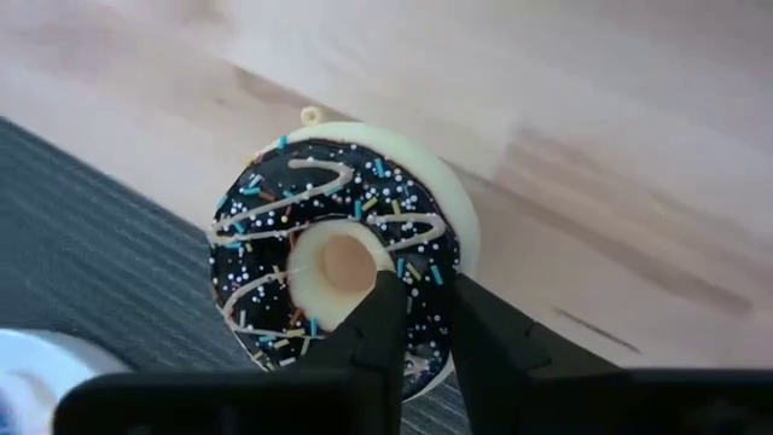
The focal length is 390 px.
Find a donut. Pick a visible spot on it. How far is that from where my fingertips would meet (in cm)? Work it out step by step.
Where the fingertips would meet: at (428, 287), depth ~ 10.9 cm
Donut: at (344, 206), depth ~ 10.8 cm
Ahead = object depth - fingertip depth = 10.8 - 10.9 = -0.1 cm
Right of the fingertips ~ -2.3 cm
Down from the fingertips ~ -2.2 cm
Distance = sqrt(ahead**2 + right**2 + down**2) = sqrt((-0.1)**2 + (-2.3)**2 + (-2.2)**2) = 3.2 cm
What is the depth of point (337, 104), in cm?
15.4
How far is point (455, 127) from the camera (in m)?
0.143
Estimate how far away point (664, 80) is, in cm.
12.7
